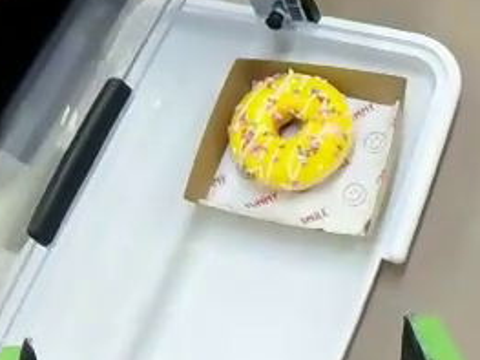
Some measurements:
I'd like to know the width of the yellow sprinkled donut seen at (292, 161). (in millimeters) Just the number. 91
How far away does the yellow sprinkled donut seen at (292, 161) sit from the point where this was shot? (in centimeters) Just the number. 47.2
